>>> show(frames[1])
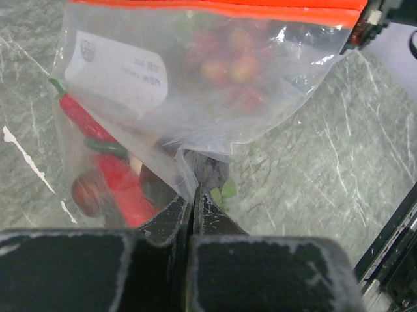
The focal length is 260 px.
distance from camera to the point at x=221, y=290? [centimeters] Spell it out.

Three centimetres.

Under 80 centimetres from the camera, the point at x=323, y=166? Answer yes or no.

Yes.

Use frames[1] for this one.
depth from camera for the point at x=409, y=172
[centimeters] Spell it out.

Forty-four centimetres.

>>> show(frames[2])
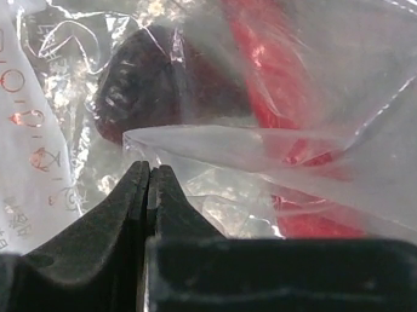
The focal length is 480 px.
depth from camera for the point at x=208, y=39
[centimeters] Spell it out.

Twenty centimetres.

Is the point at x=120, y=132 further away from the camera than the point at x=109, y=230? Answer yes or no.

Yes.

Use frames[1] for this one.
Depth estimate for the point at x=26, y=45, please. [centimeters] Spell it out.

Thirty-three centimetres.

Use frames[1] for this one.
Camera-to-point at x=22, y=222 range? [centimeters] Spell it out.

Twenty-eight centimetres.

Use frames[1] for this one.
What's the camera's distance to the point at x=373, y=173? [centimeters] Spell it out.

Forty-two centimetres.

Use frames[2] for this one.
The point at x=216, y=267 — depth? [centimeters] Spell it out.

Four centimetres.

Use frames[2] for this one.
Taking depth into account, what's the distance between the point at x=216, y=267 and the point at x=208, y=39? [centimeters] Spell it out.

Seventeen centimetres.

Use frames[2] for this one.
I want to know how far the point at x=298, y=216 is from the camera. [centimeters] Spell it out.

Nineteen centimetres.

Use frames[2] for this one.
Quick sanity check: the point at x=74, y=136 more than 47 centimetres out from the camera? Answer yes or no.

No.

